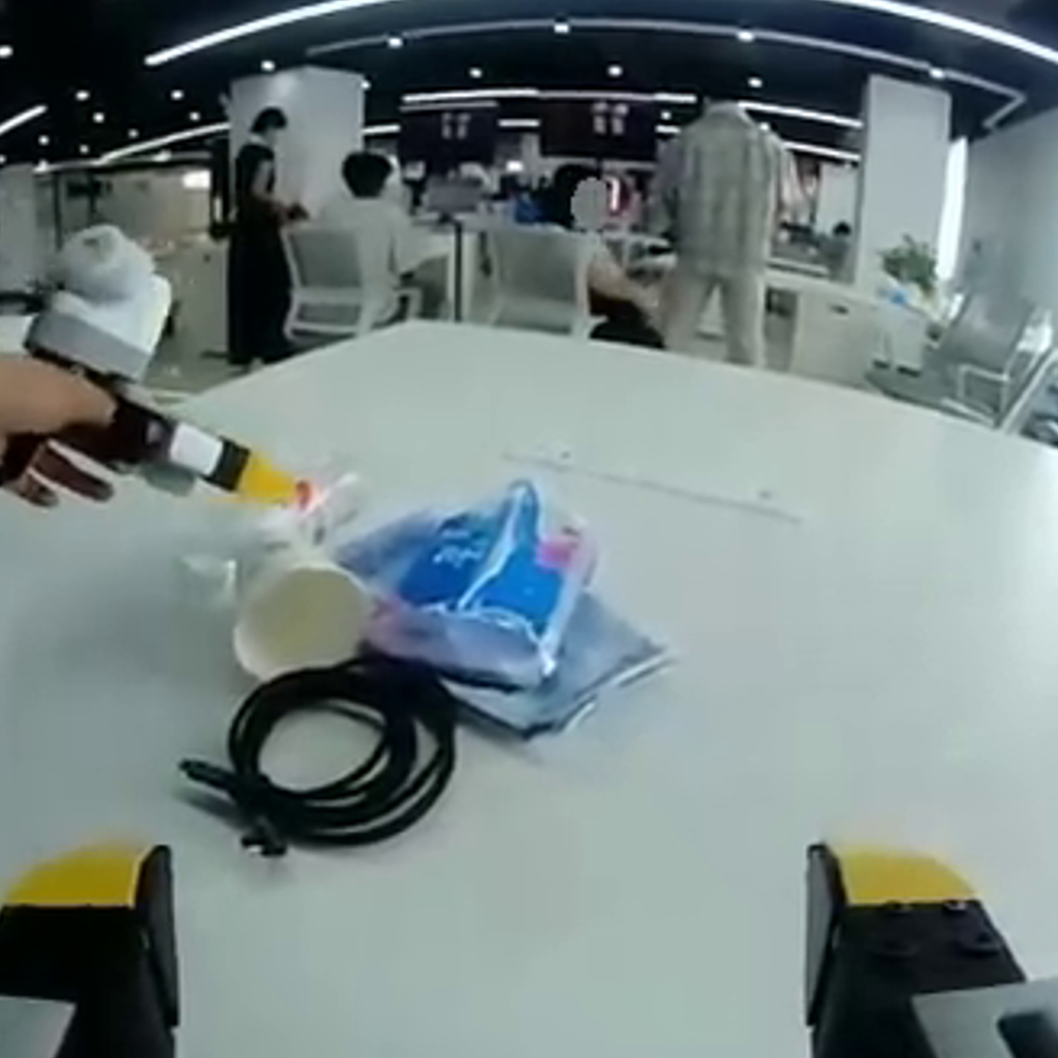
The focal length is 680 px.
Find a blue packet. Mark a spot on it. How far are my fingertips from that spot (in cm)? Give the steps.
Where the fingertips would meet: at (545, 838), depth ~ 12.8 cm
Blue packet: at (482, 588), depth ~ 35.0 cm
Forward = object depth - fingertip depth = 35.0 - 12.8 = 22.2 cm
Right of the fingertips ~ -1.4 cm
Down from the fingertips ~ -4.1 cm
Total distance = sqrt(forward**2 + right**2 + down**2) = sqrt(22.2**2 + (-1.4)**2 + (-4.1)**2) = 22.6 cm
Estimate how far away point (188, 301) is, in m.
4.40
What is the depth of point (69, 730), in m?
0.31
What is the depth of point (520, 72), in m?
4.83
